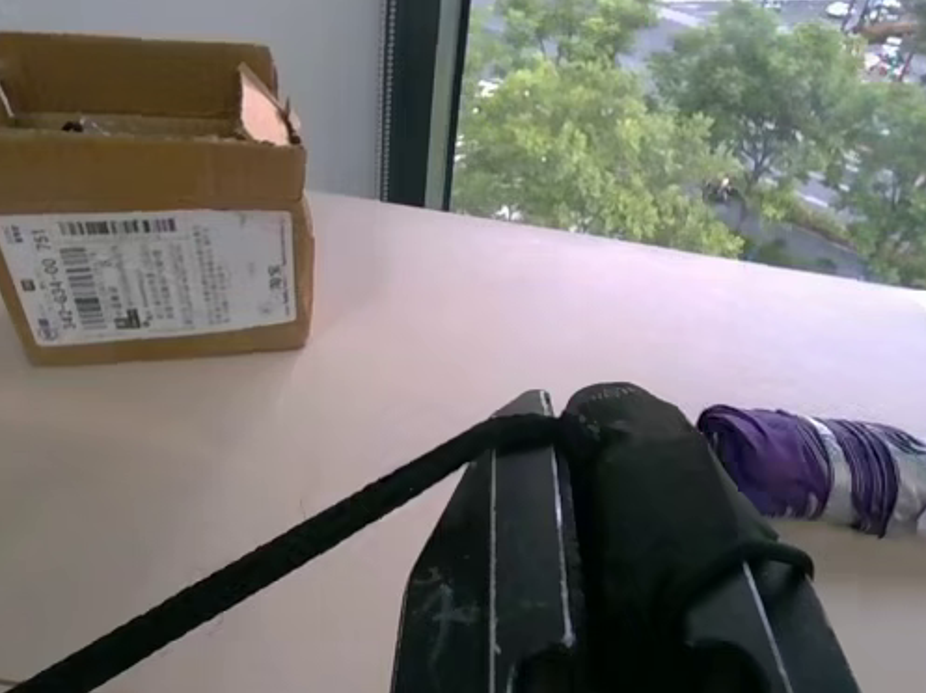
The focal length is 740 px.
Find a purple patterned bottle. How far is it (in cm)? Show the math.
Pixel: (910, 474)
Endpoints: (889, 534), (900, 429)
Size in pixels = sqrt((900 - 889)**2 + (534 - 429)**2) = 106 px
Physical size ~ 4.7 cm
Depth = focal length * physical size / size in pixels = 740 * 4.7 / 106 = 32.8 cm
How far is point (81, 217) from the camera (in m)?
0.301
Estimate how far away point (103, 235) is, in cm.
30.9
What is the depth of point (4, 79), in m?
0.329
